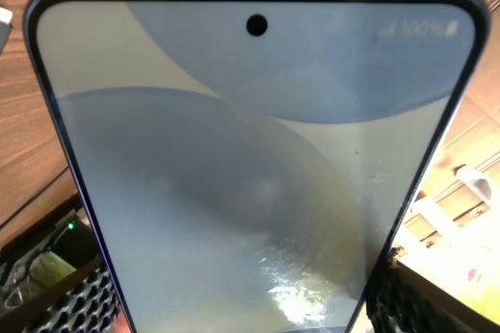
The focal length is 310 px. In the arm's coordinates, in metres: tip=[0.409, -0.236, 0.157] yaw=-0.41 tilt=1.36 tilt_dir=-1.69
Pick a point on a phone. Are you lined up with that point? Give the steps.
Phone: pixel (253, 105)
Spot straight below the gripper: (229, 270)
Gap right in the image ≈ 0.040 m
Gap up in the image ≈ 0.031 m
Image right, in the arm's axes = (cos(yaw), sin(yaw)) = (cos(-0.41), sin(-0.41)) = (0.917, -0.399)
Image up, in the arm's axes = (-sin(yaw), cos(yaw)) = (0.399, 0.917)
Move = gap right × image right + gap up × image up = 0.040 × (0.917, -0.399) + 0.031 × (0.399, 0.917) = (0.049, 0.012) m
New position = tip + move = (0.409, -0.236) + (0.049, 0.012) = (0.458, -0.224) m
Distance to move = √(0.049² + 0.012²) = 0.050 m
Lined up (within 0.02 m)? 0.050 ≥ 0.02, so no
